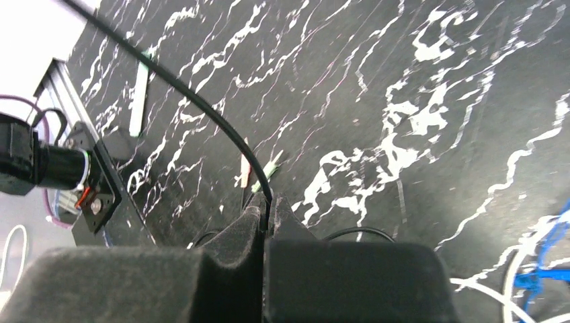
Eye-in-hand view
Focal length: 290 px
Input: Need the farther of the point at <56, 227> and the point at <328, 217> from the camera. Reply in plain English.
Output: The farther one is the point at <56, 227>.
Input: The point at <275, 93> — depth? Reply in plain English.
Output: That's 285 mm.
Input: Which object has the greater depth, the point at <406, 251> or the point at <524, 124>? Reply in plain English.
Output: It would be the point at <524, 124>.
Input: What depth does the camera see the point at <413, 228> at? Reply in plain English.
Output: The depth is 201 mm.
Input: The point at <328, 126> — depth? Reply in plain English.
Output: That's 249 mm.
